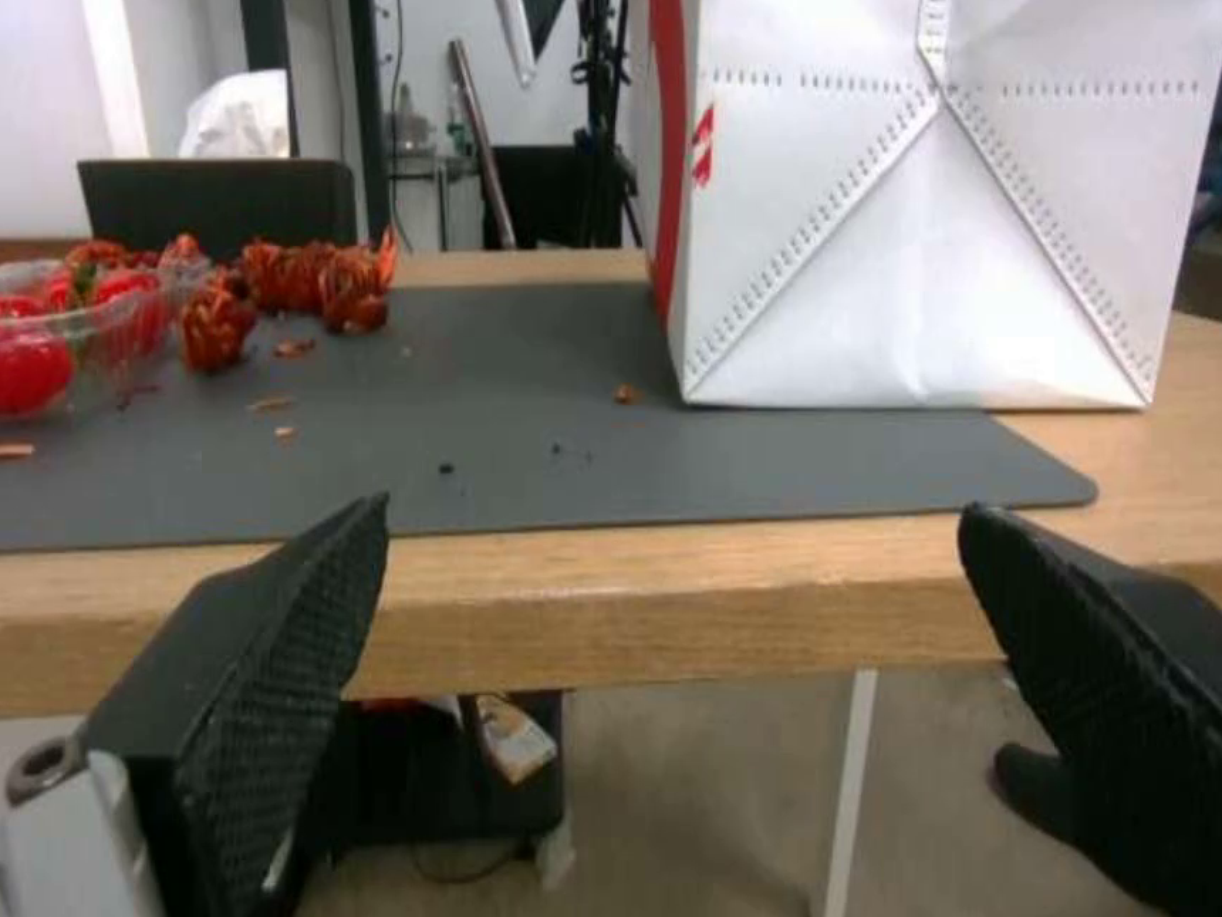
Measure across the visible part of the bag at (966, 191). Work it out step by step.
Physical size ≈ 20.1 cm
Edge pixels: (682, 191), (1195, 191)
Size in pixels = 1195 − 682 = 513 px
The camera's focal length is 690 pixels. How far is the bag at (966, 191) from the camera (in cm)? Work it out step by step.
Depth = focal length × physical size / size in pixels = 690 × 20.1 / 513 = 27.0 cm
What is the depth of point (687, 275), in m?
0.274
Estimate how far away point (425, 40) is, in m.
2.544
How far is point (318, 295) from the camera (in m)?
0.464
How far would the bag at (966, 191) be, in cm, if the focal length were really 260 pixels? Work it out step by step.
Depth = focal length × physical size / size in pixels = 260 × 20.1 / 513 = 10.2 cm
